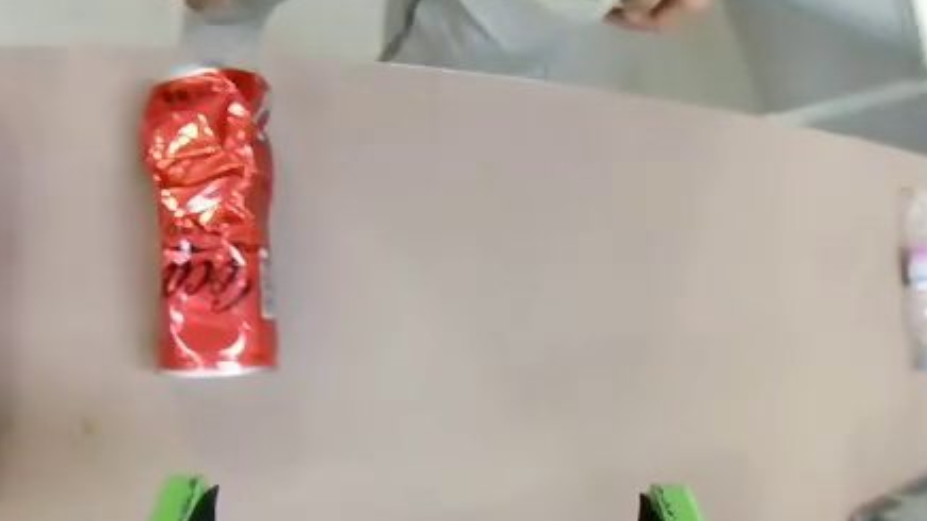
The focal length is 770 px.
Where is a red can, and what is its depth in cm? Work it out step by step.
Position in the image: (207, 149)
Edge pixels: (202, 68), (219, 374)
Size in pixels = sqrt((219 - 202)^2 + (374 - 68)^2) = 306 px
Actual size ≈ 12.7 cm
Depth = focal length * actual size / size in pixels = 770 * 12.7 / 306 = 32.0 cm
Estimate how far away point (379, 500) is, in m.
0.374
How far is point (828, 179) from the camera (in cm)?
54.2
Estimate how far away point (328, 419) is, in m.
0.366
